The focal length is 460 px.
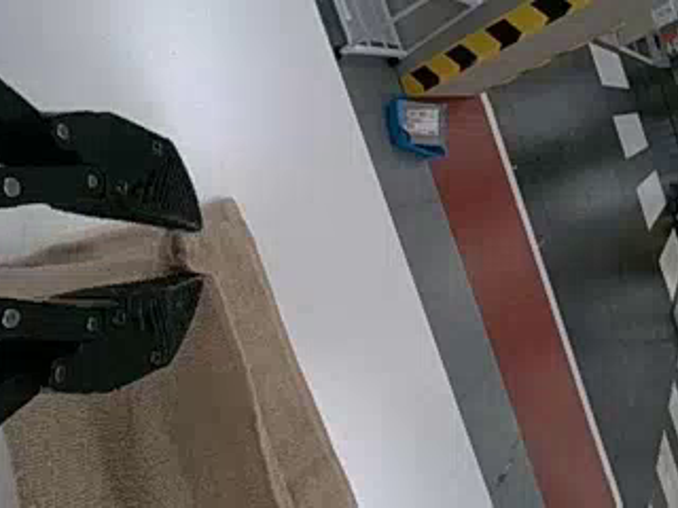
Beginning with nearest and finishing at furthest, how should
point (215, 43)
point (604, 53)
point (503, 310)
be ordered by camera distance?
point (215, 43)
point (503, 310)
point (604, 53)

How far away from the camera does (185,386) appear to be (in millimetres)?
281

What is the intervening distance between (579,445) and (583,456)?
8.1cm

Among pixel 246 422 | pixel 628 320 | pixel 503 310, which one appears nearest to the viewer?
pixel 246 422

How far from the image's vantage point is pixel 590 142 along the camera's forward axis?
4.40m

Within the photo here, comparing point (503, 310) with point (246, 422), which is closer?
point (246, 422)

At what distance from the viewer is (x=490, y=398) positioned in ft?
6.82

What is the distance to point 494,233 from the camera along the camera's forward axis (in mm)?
2515

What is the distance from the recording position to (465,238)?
2.27 m

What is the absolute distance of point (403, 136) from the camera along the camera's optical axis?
6.265 feet

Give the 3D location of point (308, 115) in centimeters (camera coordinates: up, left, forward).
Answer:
(12.8, 2.8, 42.5)

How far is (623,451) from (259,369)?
376.3cm

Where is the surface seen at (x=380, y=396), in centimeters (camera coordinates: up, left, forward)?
(-12.8, -3.7, 41.0)

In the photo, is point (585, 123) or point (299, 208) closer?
point (299, 208)

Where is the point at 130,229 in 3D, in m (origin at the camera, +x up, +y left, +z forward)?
(0.015, 0.131, 0.293)

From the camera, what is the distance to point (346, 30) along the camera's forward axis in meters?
1.74

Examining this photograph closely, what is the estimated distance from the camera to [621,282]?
4.10m

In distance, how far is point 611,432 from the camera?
3.08 m

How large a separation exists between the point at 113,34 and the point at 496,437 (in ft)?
6.99

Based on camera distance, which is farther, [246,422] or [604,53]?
[604,53]

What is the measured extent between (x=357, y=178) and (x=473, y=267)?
1.94 m

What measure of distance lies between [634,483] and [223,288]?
393.4 centimetres

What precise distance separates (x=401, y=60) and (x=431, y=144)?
1.358 feet
